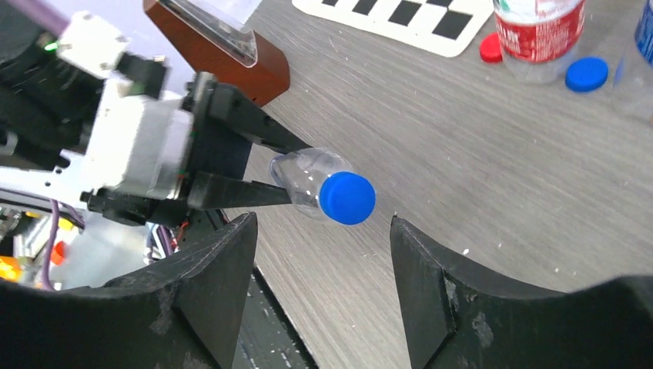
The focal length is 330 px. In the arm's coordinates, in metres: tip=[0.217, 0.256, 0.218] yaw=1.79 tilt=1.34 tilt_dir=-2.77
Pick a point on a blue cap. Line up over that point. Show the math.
Blue cap: pixel (347, 195)
Going straight down, the gripper lands at: (442, 279)
Error right in the picture ≈ -0.004 m
Error up in the picture ≈ 0.027 m
Picture right, in the arm's axes = (cos(yaw), sin(yaw)) = (cos(1.79), sin(1.79)) = (-0.217, 0.976)
Picture up, in the arm's axes = (-sin(yaw), cos(yaw)) = (-0.976, -0.217)
Move = error right × picture right + error up × picture up = -0.004 × (-0.217, 0.976) + 0.027 × (-0.976, -0.217) = (-0.025, -0.010) m
Target = tip + move = (0.217, 0.256) + (-0.025, -0.010) = (0.192, 0.246) m
Length of the move = √((-0.025)² + (-0.010)²) = 0.027 m
Already lined up (within 0.02 m)? 0.027 ≥ 0.02, so no
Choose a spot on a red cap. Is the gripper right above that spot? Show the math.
Red cap: pixel (490, 46)
Going straight down, the gripper lands at: (442, 279)
Error right in the picture ≈ 0.085 m
Error up in the picture ≈ 0.227 m
Picture right, in the arm's axes = (cos(yaw), sin(yaw)) = (cos(1.79), sin(1.79)) = (-0.217, 0.976)
Picture up, in the arm's axes = (-sin(yaw), cos(yaw)) = (-0.976, -0.217)
Move = error right × picture right + error up × picture up = 0.085 × (-0.217, 0.976) + 0.227 × (-0.976, -0.217) = (-0.240, 0.034) m
Target = tip + move = (0.217, 0.256) + (-0.240, 0.034) = (-0.023, 0.290) m
Length of the move = √((-0.240)² + 0.034²) = 0.242 m
Lined up (within 0.02 m)? 0.242 ≥ 0.02, so no
